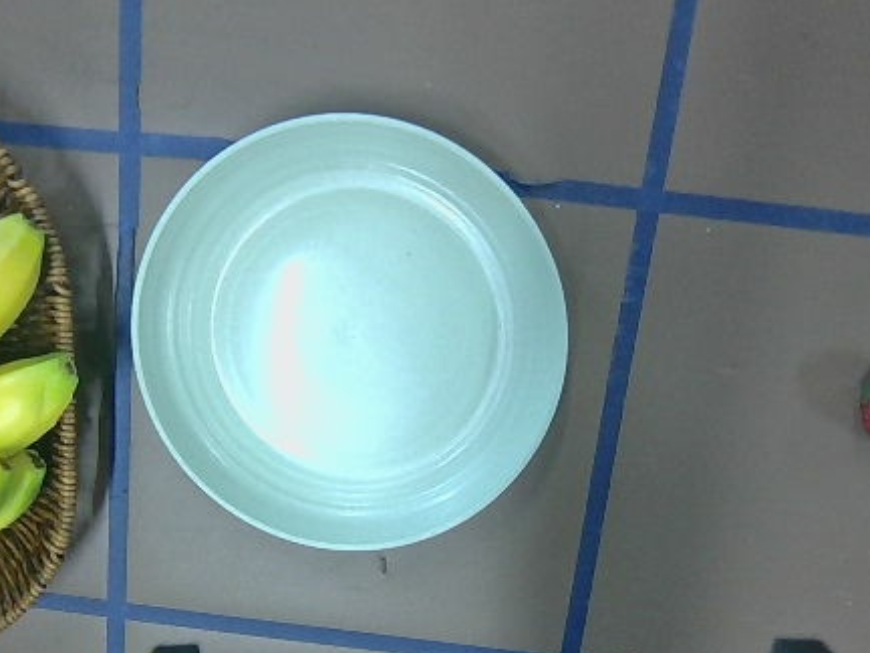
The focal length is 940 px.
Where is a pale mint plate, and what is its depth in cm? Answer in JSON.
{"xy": [349, 309], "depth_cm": 44.1}
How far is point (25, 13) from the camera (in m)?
0.417
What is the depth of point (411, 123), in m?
0.421
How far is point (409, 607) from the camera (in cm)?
48.9
